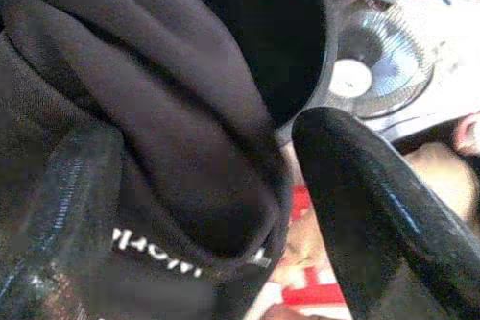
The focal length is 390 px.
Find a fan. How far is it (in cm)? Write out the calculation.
Location: (383, 69)
Edges: (374, 117), (392, 5)
Size in pixels = sqrt((392 - 374)^2 + (117 - 5)^2) = 113 px
True size: about 25.3 cm
Distance from the camera = focal length * true size / size in pixels = 390 * 25.3 / 113 = 87.3 cm
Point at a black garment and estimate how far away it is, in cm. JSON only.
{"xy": [35, 23], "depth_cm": 11.4}
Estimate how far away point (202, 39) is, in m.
0.12
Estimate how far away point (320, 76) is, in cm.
28.9
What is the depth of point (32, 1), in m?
0.11
